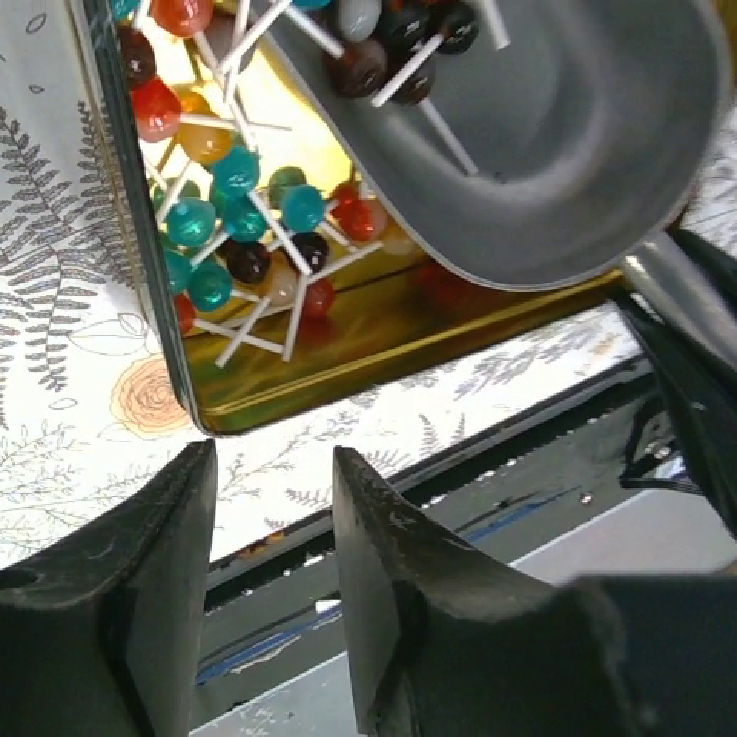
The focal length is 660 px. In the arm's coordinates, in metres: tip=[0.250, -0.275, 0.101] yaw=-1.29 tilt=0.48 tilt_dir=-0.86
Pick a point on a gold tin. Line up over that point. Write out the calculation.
Gold tin: pixel (410, 318)
Spot straight below the gripper: (174, 305)
Offset right in the image: about 0.076 m
Offset up in the image: about -0.017 m
Image right, in the arm's axes = (cos(yaw), sin(yaw)) = (cos(-1.29), sin(-1.29)) = (0.277, -0.961)
Image up, in the arm's axes = (-sin(yaw), cos(yaw)) = (0.961, 0.277)
Move = offset right * image right + offset up * image up = 0.076 * (0.277, -0.961) + (-0.017) * (0.961, 0.277) = (0.005, -0.078) m
Goal = tip + move = (0.250, -0.275) + (0.005, -0.078) = (0.255, -0.353) m
Length of the move = sqrt(0.005^2 + (-0.078)^2) = 0.078 m
Lined up before the move (within 0.02 m)? 0.078 >= 0.02, so no
